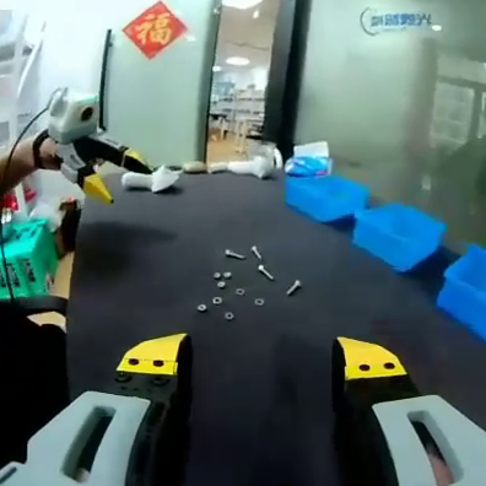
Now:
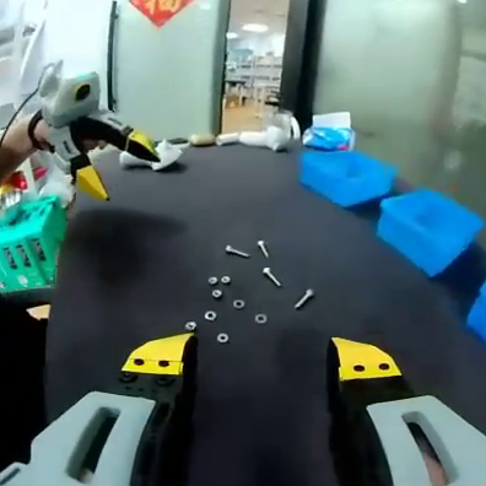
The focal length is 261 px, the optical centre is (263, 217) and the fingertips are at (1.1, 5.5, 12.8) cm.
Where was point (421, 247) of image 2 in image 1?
[391, 247]
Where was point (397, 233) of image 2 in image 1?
[369, 238]
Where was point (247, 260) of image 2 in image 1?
[243, 262]
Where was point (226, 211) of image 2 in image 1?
[221, 225]
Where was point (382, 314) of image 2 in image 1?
[362, 304]
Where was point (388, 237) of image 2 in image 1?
[362, 243]
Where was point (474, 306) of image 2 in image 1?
[442, 290]
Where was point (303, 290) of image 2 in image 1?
[293, 281]
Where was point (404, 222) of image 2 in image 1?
[376, 227]
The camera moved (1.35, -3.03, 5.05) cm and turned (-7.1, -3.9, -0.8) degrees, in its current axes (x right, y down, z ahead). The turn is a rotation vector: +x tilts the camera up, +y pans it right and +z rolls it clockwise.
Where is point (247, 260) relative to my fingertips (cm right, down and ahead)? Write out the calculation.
Same point in image 1: (243, 262)
Lens distortion: small
Corrected for the turn = (243, 262) rotated by (7.1, 3.9, 0.8) degrees = (261, 229)
Disparity in y = 229 - 260 = -31 px
Pixels from centre = 229 - 217 = 12 px
Depth = (focal length * move down - pixels from centre * move ahead) / disparity = (261 * (-3.03) - 12 * 5.05) / (-31) = (-790.83 - 60.6) / (-31) = -851.43 / (-31) = 27.5 cm
Right of the camera ~ -1.8 cm
Down from the camera ~ 4.7 cm
Offset = (right, down, depth) - fingertips = (-1.8, 4.7, 27.5) - (1.1, 5.5, 12.8) = (-2.9, -0.8, 14.7) cm
Between the fingers? no
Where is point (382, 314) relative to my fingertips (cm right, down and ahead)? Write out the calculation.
Same point in image 1: (362, 304)
Lens distortion: too large to triangulate
Estimated depth ~ 22.5 cm
Right of the camera ~ 11.7 cm
Down from the camera ~ 9.6 cm
Offset = (right, down, depth) - fingertips = (11.7, 9.6, 22.5) - (1.1, 5.5, 12.8) = (10.6, 4.1, 9.7) cm
Between the fingers? no
